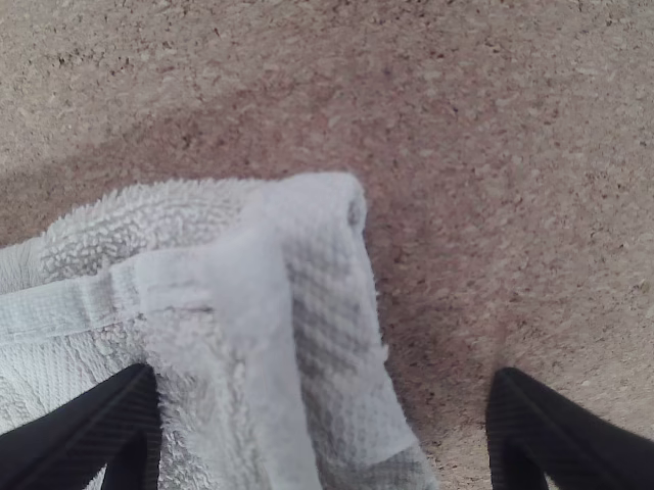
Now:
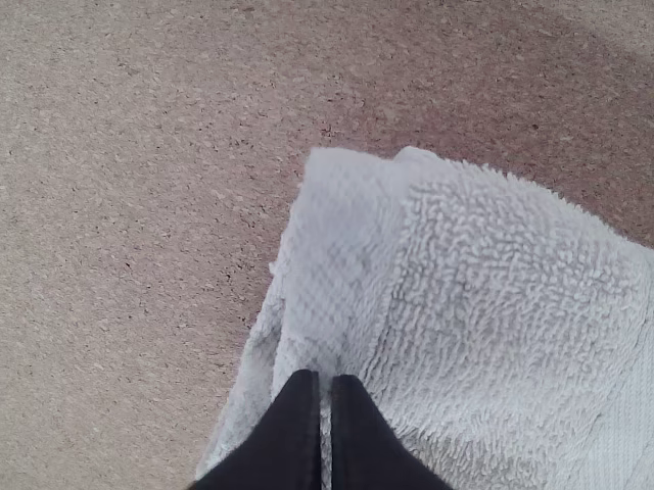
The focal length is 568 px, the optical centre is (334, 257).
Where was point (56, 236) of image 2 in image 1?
out of view
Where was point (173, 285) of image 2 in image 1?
out of view
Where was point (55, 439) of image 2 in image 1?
out of view
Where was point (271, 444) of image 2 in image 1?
on the gripper
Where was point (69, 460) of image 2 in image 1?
out of view
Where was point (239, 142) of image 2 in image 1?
out of view
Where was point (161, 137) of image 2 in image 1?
out of view
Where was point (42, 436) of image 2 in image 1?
out of view
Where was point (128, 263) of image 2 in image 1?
out of view
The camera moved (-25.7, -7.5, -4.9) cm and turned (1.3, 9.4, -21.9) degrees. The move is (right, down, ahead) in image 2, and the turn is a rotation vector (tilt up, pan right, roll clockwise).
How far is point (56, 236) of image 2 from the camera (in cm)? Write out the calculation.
Same point in image 1: out of view, so can't triangulate
Depth by eye: about 14.1 cm
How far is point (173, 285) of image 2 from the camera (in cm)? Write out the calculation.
Same point in image 1: out of view, so can't triangulate
Depth by eye: about 14.2 cm
